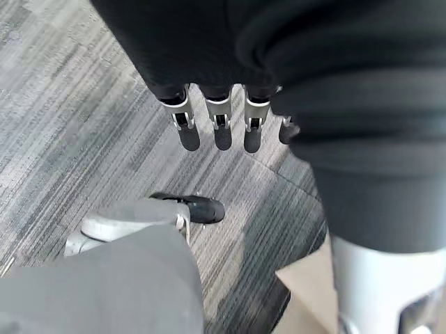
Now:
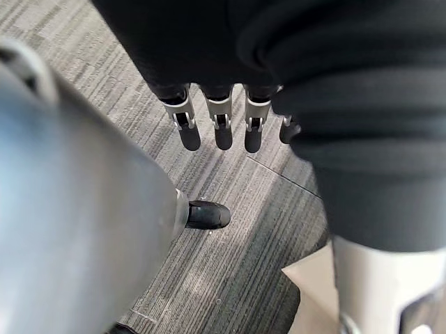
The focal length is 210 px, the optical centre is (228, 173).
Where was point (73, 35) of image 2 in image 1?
[63, 10]
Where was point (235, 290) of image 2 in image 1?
[227, 281]
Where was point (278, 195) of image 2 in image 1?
[272, 192]
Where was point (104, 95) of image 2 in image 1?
[97, 80]
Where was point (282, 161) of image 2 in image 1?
[279, 159]
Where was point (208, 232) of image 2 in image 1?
[202, 226]
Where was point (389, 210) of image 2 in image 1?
on the gripper
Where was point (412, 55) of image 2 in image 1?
on the gripper
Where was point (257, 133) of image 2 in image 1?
on the gripper
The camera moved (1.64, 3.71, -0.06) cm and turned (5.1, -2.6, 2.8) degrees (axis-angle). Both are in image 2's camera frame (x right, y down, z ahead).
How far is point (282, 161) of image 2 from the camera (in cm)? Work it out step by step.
In image 1: (279, 159)
Lens distortion: small
With the camera's turn undone = (279, 159) rotated by (-5.1, 2.6, -2.8) degrees = (289, 175)
Disparity in y = 175 - 161 = 14 px
Pixels from centre = 175 - 173 = 2 px
Depth = (focal length × move down - pixels from centre × move ahead) / disparity = (210 × 3.71 - 2 × (-0.06)) / 14 = (779.1 - (-0.12)) / 14 = 779.22 / 14 = 55.7 cm
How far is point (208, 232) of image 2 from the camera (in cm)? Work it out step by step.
In image 1: (202, 226)
Lens distortion: small
With the camera's turn undone = (202, 226) rotated by (-5.1, 2.6, -2.8) degrees = (214, 247)
Disparity in y = 247 - 232 = 15 px
Pixels from centre = 247 - 173 = 74 px
Depth = (focal length × move down - pixels from centre × move ahead) / disparity = (210 × 3.71 - 74 × (-0.06)) / 15 = (779.1 - (-4.44)) / 15 = 783.54 / 15 = 52.2 cm
